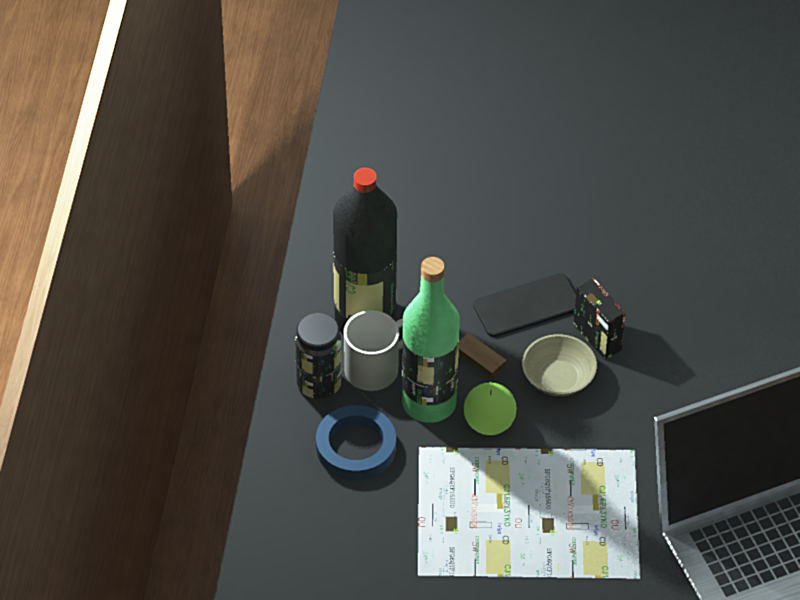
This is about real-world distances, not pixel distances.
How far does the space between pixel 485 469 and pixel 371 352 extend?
0.23 m

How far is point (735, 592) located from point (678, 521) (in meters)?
0.13

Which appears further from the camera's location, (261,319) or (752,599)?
(261,319)

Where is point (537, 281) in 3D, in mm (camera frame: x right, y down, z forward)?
(197, -27, 4453)

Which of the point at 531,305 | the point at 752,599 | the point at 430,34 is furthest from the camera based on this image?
the point at 430,34

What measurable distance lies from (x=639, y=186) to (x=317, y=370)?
616 millimetres

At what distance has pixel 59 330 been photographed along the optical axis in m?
4.02

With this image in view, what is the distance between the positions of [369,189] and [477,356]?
329 millimetres

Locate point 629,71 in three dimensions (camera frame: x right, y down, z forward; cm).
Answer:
(34.9, -34.8, 471.7)

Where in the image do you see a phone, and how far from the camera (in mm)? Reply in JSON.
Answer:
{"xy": [526, 305], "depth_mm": 4426}

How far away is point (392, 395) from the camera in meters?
4.34

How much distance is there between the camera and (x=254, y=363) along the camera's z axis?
5.30 metres

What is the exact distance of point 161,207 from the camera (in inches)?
186.25

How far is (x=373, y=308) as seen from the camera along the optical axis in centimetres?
433.5

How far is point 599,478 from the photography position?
4252 mm

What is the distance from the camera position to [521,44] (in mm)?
4750

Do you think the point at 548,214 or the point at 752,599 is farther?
the point at 548,214

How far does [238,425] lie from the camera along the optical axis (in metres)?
5.22
